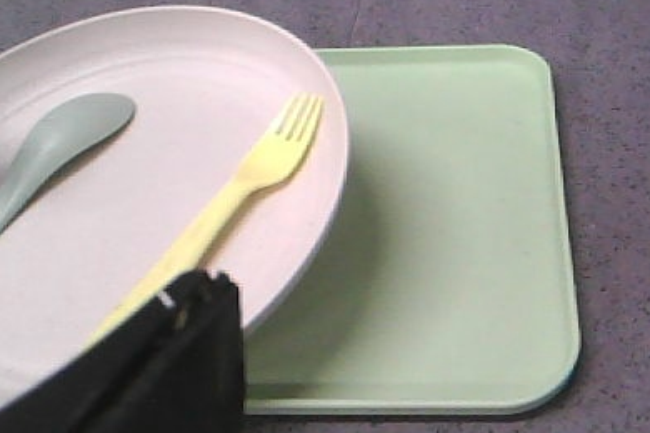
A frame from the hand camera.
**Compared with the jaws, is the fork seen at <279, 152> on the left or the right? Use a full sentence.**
With respect to the fingers, the fork seen at <279, 152> is located on the left.

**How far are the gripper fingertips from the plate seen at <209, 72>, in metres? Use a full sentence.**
The plate seen at <209, 72> is located 0.372 m from the end effector's fingertips.

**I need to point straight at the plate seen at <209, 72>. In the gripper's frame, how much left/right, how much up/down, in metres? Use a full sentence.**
To center the plate seen at <209, 72> on the tool axis, the gripper moves 0.138 m left and 0.076 m down.

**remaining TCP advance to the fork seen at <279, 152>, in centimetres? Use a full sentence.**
Along the gripper's pointing direction, the fork seen at <279, 152> lies ahead of the fingertips by 27.3 cm.

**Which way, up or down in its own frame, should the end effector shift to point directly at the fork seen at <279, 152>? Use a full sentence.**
To aim directly at the fork seen at <279, 152>, the end effector must shift, in its own frame, down.

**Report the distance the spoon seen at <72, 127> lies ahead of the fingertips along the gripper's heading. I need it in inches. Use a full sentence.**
The gripper's remaining advance to be level with the spoon seen at <72, 127> is 12.2 in.

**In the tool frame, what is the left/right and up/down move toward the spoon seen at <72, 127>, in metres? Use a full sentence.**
To line the gripper up with the spoon seen at <72, 127> in its own frame, it should move 0.205 m left and 0.098 m down.

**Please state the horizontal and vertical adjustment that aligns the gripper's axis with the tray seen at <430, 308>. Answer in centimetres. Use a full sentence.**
The alignment correction needed for the tray seen at <430, 308> in gripper coordinates is 1.2 cm left and 15.2 cm down.

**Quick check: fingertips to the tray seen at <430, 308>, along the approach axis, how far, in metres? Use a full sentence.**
To be level with the tray seen at <430, 308>, the gripper must still advance 0.221 m.

